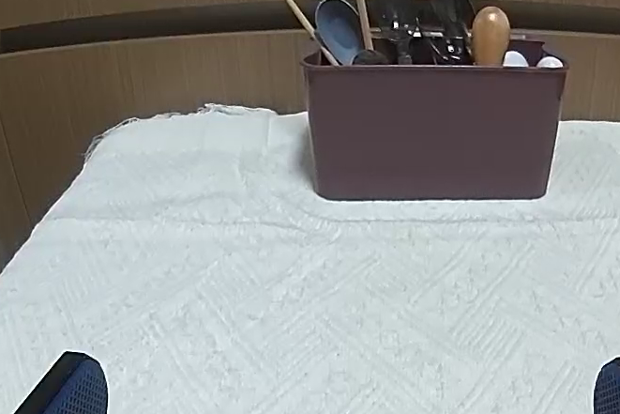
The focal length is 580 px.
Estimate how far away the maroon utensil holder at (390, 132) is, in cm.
41.5
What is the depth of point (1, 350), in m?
0.28
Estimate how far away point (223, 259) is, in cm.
35.9
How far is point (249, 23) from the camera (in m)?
0.52
